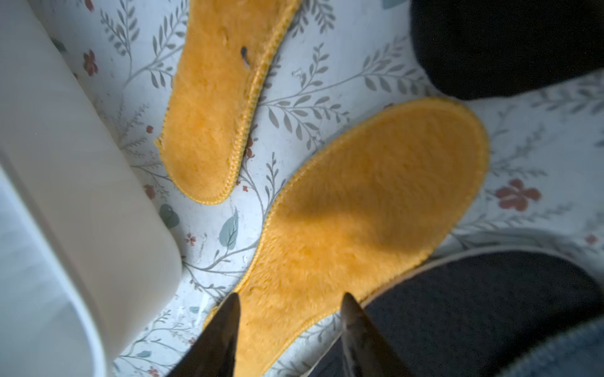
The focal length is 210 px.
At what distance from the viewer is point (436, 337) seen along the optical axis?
11.5 cm

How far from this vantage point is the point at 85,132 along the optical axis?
0.469 feet

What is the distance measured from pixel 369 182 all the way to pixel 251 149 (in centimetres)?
7.2

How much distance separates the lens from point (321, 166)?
0.11 meters

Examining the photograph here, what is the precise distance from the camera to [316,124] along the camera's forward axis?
0.12 metres

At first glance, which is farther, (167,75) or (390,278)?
(167,75)

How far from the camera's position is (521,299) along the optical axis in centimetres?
9.9

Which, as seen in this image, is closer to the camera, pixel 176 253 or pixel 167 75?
pixel 167 75

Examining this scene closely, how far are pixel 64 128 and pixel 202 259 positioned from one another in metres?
0.12

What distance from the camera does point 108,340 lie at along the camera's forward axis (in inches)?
4.14

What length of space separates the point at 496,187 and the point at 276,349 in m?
0.16

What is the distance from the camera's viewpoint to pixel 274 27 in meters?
0.10

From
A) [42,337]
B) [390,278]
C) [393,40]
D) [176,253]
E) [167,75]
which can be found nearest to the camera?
[393,40]

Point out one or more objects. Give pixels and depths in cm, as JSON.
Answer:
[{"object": "orange insole", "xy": [359, 196], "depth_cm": 11.0}]

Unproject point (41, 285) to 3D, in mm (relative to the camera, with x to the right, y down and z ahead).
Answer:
(-284, 106, 239)

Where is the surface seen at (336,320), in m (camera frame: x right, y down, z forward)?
(0.029, 0.083, 0.139)

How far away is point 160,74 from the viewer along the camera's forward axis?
141 mm

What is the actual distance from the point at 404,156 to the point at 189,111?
0.12 m
